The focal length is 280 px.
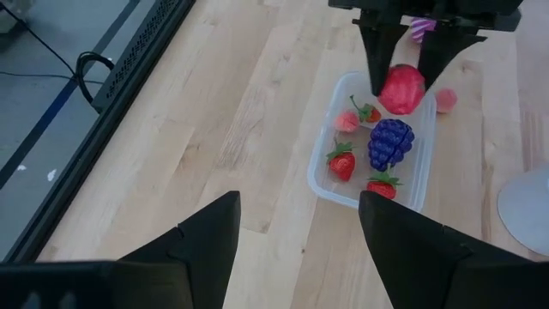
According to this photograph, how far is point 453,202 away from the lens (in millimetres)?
330

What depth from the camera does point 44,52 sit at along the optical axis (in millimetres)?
1660

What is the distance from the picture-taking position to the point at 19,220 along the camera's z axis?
4.043 ft

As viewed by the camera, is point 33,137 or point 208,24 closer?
point 208,24

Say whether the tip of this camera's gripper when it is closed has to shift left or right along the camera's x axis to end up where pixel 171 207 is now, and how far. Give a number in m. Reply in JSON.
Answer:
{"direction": "left", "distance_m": 0.142}

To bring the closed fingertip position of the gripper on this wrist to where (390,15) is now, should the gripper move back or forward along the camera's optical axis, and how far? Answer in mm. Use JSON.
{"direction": "forward", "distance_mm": 131}

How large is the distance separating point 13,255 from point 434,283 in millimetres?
429

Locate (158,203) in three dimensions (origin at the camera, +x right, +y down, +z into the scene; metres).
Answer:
(-0.150, 0.058, 0.350)

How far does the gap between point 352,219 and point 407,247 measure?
0.869ft

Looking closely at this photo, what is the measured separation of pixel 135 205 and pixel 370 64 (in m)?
0.32

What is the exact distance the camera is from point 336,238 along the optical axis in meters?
0.32

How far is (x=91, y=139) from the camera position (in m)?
0.38

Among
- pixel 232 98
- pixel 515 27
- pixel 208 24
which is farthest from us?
pixel 208 24

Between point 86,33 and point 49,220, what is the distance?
1.89 metres

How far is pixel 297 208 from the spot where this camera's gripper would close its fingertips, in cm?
23.3

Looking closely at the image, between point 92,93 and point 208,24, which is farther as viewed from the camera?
point 92,93

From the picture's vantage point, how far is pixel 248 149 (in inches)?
14.76

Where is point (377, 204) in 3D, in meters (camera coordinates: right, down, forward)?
(0.033, 0.015, 0.091)

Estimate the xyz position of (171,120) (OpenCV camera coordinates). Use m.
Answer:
(-0.153, -0.054, 0.401)

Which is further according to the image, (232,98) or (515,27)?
(232,98)

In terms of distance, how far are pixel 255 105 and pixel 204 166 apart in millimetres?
115

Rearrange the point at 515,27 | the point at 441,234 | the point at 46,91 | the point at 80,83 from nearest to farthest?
the point at 441,234
the point at 515,27
the point at 80,83
the point at 46,91

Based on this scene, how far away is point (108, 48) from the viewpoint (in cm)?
166.6

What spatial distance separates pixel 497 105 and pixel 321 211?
294mm

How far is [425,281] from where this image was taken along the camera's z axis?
6.7cm

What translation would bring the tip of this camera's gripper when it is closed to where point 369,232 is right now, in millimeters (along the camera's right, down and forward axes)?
(22, 7, -13)

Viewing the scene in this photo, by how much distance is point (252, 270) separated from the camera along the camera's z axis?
0.31 m
